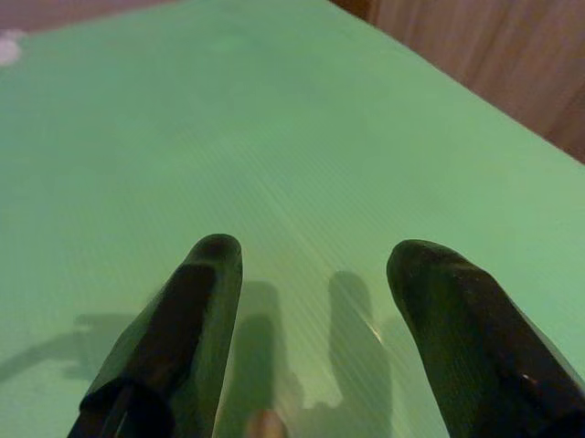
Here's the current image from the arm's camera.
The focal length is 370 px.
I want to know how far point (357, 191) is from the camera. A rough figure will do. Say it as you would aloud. one hundred sixty-five millimetres
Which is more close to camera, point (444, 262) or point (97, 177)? point (444, 262)
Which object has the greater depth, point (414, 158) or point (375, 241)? point (414, 158)
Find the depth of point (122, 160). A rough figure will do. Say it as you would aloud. one hundred seventy-one millimetres
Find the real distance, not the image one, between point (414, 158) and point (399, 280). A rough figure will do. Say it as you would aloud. ninety-seven millimetres
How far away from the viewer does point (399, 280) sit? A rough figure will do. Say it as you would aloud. one hundred millimetres
